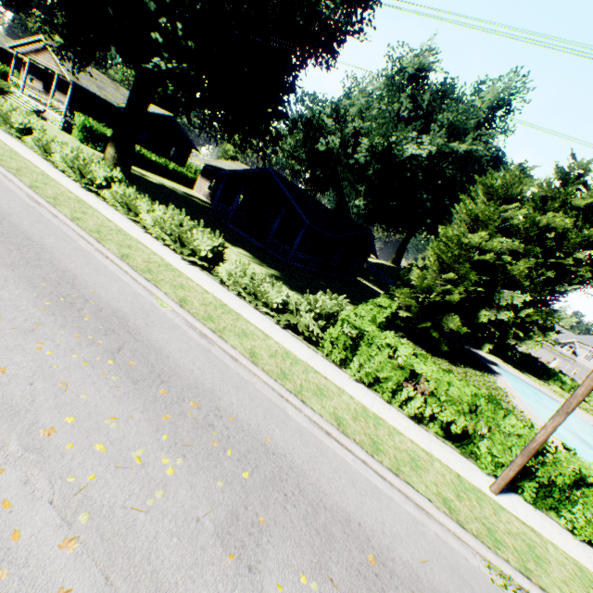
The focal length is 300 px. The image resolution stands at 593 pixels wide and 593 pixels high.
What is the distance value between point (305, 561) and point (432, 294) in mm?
17240

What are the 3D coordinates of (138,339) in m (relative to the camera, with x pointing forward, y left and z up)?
(6.20, 3.30, -0.90)

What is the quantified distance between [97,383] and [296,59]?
1040 inches

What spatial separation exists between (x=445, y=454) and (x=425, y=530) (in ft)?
10.3

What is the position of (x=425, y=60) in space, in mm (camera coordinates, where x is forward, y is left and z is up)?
(30875, -13460, 24555)

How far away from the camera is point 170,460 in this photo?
13.7 ft

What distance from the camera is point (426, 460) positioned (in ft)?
23.9

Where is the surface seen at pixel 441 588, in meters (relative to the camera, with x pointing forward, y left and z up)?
(4.46, -2.18, -4.39)

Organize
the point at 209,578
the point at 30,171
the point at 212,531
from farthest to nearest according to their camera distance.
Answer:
the point at 30,171 > the point at 212,531 > the point at 209,578

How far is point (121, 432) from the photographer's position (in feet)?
13.7

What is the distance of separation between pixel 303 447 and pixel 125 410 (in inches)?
127

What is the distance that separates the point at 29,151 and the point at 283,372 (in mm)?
17866

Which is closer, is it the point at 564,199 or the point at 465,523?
the point at 465,523

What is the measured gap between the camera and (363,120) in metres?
35.7

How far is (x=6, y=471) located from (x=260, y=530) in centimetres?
298

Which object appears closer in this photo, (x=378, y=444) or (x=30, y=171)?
(x=378, y=444)

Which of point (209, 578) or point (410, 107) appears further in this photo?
point (410, 107)

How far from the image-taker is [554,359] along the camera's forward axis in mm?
57156

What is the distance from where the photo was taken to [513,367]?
120 ft

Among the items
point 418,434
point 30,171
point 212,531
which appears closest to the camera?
point 212,531

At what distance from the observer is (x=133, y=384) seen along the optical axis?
199 inches

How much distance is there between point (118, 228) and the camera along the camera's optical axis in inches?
446

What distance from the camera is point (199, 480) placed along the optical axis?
13.5 ft
